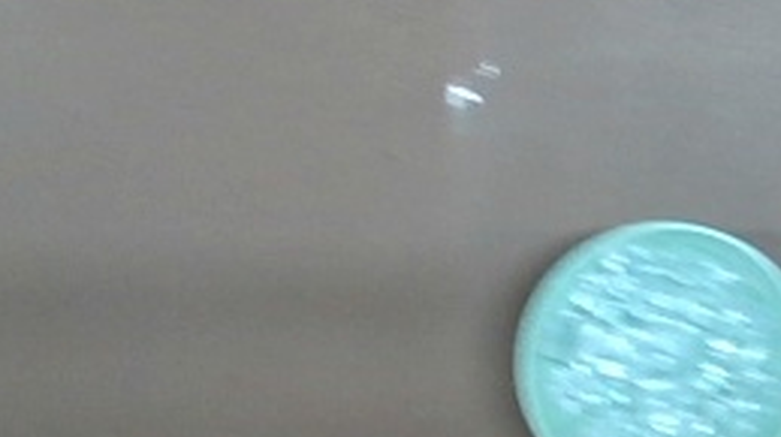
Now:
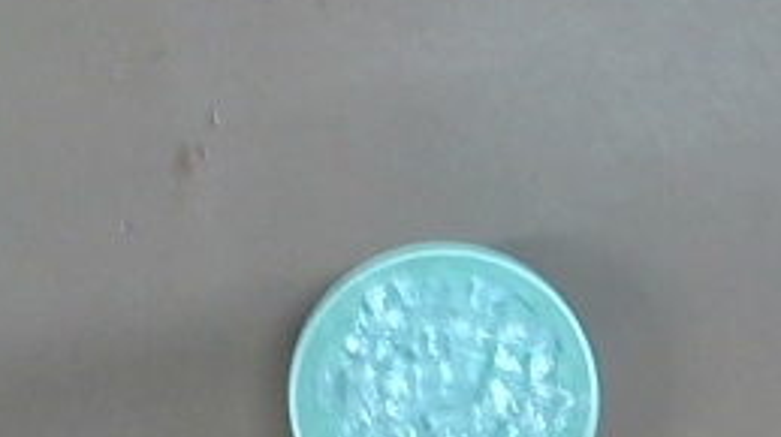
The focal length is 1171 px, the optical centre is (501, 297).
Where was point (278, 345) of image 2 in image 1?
[516, 289]
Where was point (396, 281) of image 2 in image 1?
[634, 249]
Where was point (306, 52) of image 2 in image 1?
[587, 23]
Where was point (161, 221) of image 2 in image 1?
[425, 156]
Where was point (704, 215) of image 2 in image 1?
out of view
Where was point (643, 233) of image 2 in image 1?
out of view
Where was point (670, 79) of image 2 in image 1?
out of view
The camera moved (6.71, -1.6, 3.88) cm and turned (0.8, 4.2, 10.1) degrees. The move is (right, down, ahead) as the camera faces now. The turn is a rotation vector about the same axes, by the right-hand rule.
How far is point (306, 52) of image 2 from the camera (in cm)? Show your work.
Match in image 1: (587, 23)
Lens distortion: small
Without the rotation = (587, 23) rotated by (-0.8, -4.2, -10.1) degrees = (454, 37)
Shift in x = 454 - 306 = 148 px
Pixels from centre = 454 - 501 = -47 px
Depth = (focal length × move right - pixels from centre × move ahead) / shift = (1171 × 6.71 - (-47) × 3.88) / 148 = (7857.41 - (-182.36)) / 148 = 8039.77 / 148 = 54.3 cm
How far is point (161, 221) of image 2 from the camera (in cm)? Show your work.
Match in image 1: (425, 156)
Lens distortion: small
Without the rotation = (425, 156) rotated by (-0.8, -4.2, -10.1) degrees = (316, 195)
Shift in x = 316 - 161 = 155 px
Pixels from centre = 316 - 501 = -185 px
Depth = (focal length × move right - pixels from centre × move ahead) / shift = (1171 × 6.71 - (-185) × 3.88) / 155 = (7857.41 - (-717.8)) / 155 = 8575.21 / 155 = 55.3 cm
